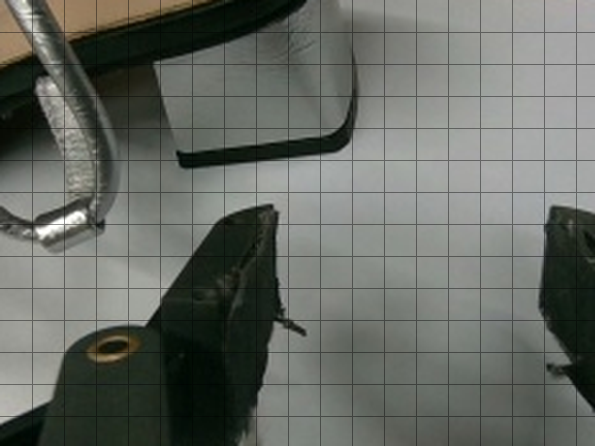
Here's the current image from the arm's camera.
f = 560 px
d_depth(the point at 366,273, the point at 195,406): 0.06 metres
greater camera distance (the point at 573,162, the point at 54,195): the point at 54,195
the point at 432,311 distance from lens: 0.12 metres
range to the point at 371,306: 0.13 metres
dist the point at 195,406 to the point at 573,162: 0.11 metres
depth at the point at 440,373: 0.11 metres
